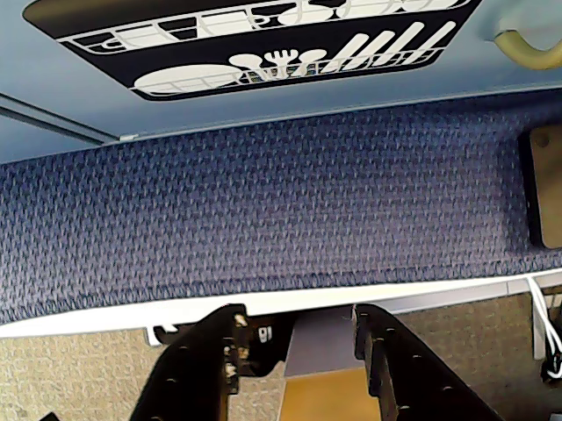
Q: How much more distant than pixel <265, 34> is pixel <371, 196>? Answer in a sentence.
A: That's about 4.5 in.
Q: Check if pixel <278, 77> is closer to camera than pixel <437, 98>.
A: yes
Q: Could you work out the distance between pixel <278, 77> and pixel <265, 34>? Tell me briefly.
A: Somewhere around 1.8 in.
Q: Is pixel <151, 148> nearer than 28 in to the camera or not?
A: yes
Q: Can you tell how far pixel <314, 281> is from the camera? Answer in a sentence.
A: Its depth is about 11.6 in.
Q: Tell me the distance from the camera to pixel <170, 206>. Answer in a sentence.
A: It's 11.6 in away.
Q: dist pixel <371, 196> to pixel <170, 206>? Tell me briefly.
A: Close to 4.0 in.
